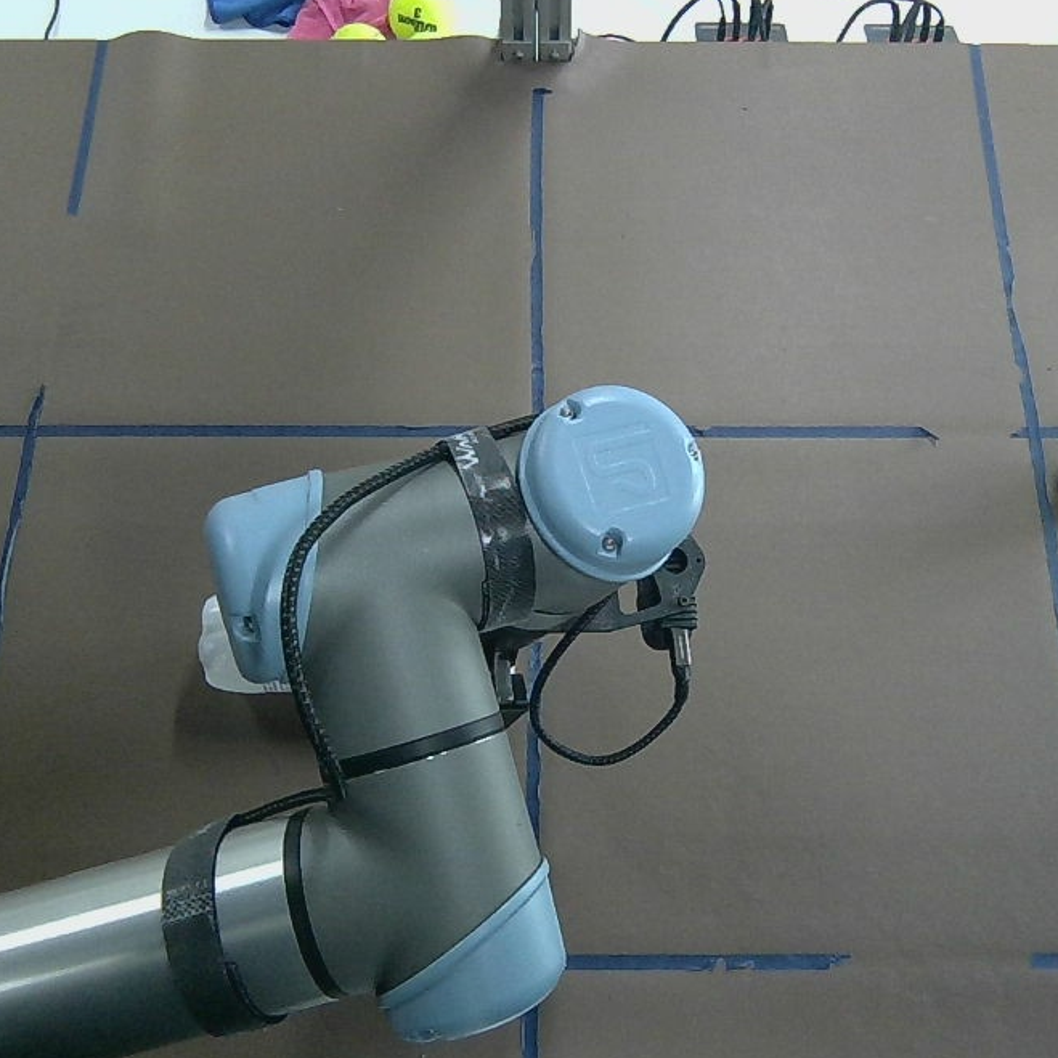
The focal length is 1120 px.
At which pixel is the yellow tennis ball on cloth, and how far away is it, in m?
(413, 13), 1.118 m
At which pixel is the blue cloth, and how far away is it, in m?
(273, 7), 1.173 m
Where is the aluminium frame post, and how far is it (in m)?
(535, 24), 0.990 m
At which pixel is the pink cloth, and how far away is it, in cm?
(323, 12), 116.0 cm
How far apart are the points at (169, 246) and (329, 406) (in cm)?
21.3
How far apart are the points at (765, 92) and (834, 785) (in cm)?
62.9
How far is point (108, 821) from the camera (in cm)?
78.9
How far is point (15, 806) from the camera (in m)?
0.790
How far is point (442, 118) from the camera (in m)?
1.016
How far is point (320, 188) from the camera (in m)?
0.978
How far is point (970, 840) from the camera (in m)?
0.789
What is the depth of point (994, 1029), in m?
0.744
